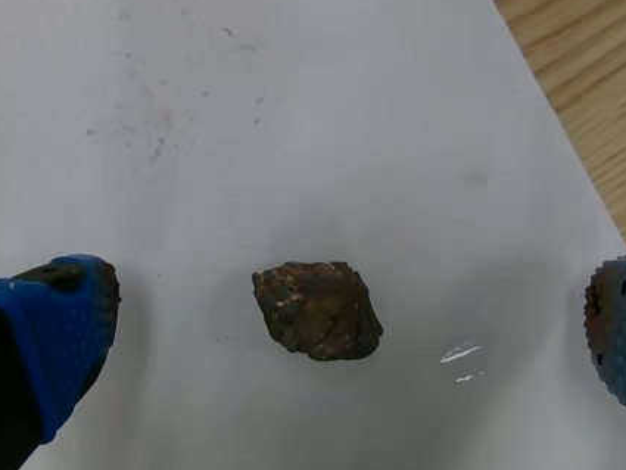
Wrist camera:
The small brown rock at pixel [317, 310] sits 10.7 cm from the camera.
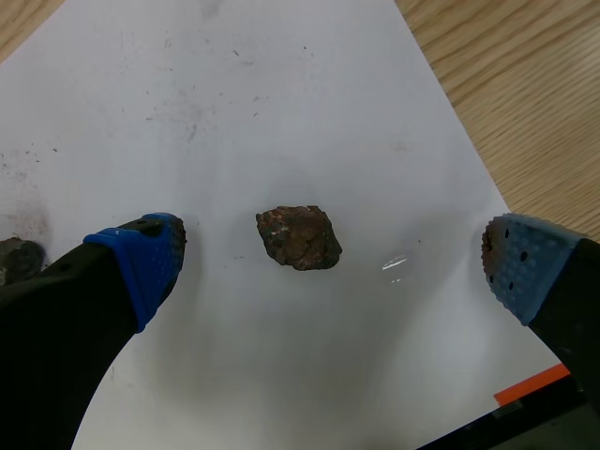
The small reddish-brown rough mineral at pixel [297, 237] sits 10.5 cm from the camera.
